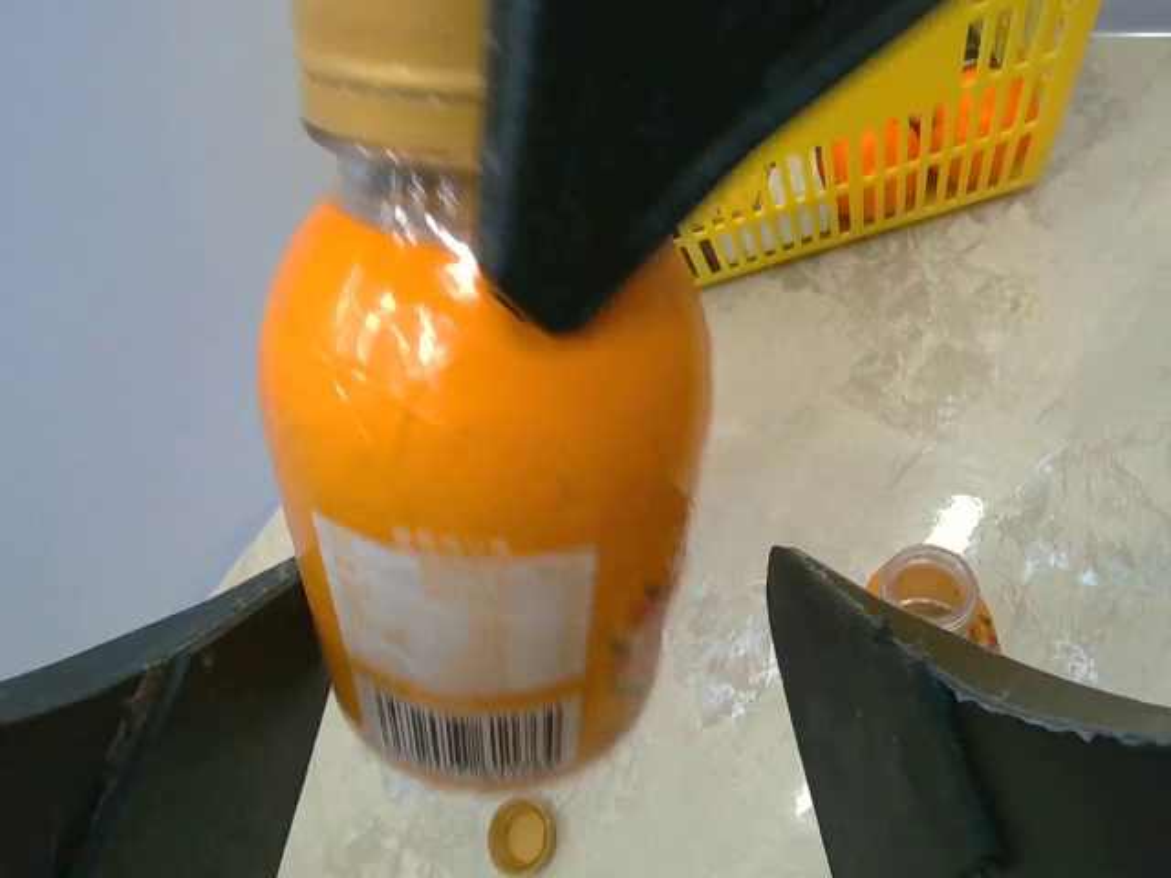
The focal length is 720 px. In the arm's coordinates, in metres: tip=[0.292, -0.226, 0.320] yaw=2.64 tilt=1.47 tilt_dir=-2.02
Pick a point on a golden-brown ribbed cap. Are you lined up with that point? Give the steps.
Golden-brown ribbed cap: at (392, 68)
Spot straight below the gripper: (557, 562)
Gap right in the image ≈ 0.031 m (measured in the arm's xy plane; from this camera angle, the point appears left of the landing spot)
Gap up in the image ≈ 0.000 m
Image right, in the arm's axes = (cos(yaw), sin(yaw)) = (cos(2.64), sin(2.64)) = (-0.877, 0.481)
Image up, in the arm's axes = (-sin(yaw), cos(yaw)) = (-0.481, -0.877)
Move = gap right × image right + gap up × image up = 0.031 × (-0.877, 0.481) + 0.000 × (-0.481, -0.877) = (-0.027, 0.015) m
Goal = tip + move = (0.292, -0.226) + (-0.027, 0.015) = (0.265, -0.211) m
Distance to move = √((-0.027)² + 0.015²) = 0.031 m
Lined up (within 0.02 m)? 0.031 ≥ 0.02, so no
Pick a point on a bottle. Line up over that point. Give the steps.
Bottle: at (485, 474)
Spot straight below the gripper: (557, 562)
Gap right in the image ≈ 0.025 m (measured in the arm's xy plane; from this camera angle, the point appears left of the landing spot)
Gap up in the image ≈ -0.025 m (measured in the arm's xy plane; from this camera angle, the point appears above the landing spot)
Image right, in the arm's axes = (cos(yaw), sin(yaw)) = (cos(2.64), sin(2.64)) = (-0.877, 0.481)
Image up, in the arm's axes = (-sin(yaw), cos(yaw)) = (-0.481, -0.877)
Move = gap right × image right + gap up × image up = 0.025 × (-0.877, 0.481) + (-0.025) × (-0.481, -0.877) = (-0.010, 0.034) m
Goal = tip + move = (0.292, -0.226) + (-0.010, 0.034) = (0.282, -0.192) m
Distance to move = √((-0.010)² + 0.034²) = 0.035 m
Already lined up (within 0.02 m)? 0.035 ≥ 0.02, so no
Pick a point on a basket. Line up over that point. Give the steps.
Basket: at (945, 123)
Spot straight below the gripper: (557, 562)
Gap right in the image ≈ 0.168 m
Gap up in the image ≈ 0.363 m
Image right, in the arm's axes = (cos(yaw), sin(yaw)) = (cos(2.64), sin(2.64)) = (-0.877, 0.481)
Image up, in the arm's axes = (-sin(yaw), cos(yaw)) = (-0.481, -0.877)
Move = gap right × image right + gap up × image up = 0.168 × (-0.877, 0.481) + 0.363 × (-0.481, -0.877) = (-0.322, -0.238) m
Goal = tip + move = (0.292, -0.226) + (-0.322, -0.238) = (-0.030, -0.464) m
Distance to move = √((-0.322)² + (-0.238)²) = 0.400 m
Already lined up (within 0.02 m)? 0.400 ≥ 0.02, so no
